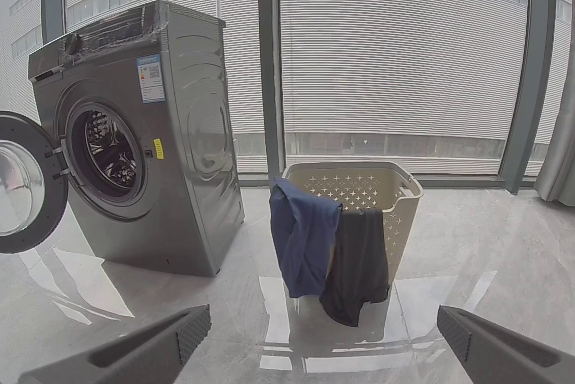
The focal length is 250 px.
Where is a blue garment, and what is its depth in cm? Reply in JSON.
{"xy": [302, 219], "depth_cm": 55.0}
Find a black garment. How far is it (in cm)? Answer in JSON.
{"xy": [359, 272], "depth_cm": 62.6}
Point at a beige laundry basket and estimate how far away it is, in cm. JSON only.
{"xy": [384, 186], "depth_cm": 83.8}
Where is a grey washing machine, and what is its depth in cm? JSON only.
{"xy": [132, 95], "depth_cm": 49.8}
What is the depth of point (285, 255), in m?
0.571
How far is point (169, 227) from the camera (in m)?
0.681
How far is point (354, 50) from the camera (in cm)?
115.4
